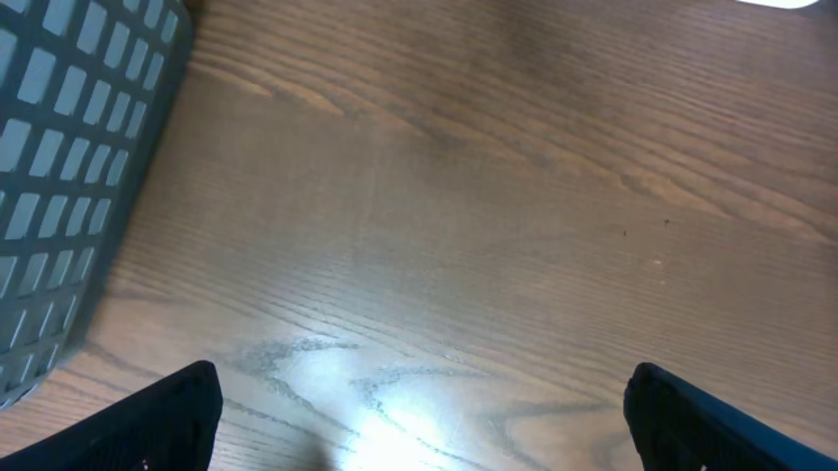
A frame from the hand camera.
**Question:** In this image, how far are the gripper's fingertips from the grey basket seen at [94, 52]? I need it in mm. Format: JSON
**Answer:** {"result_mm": 270}

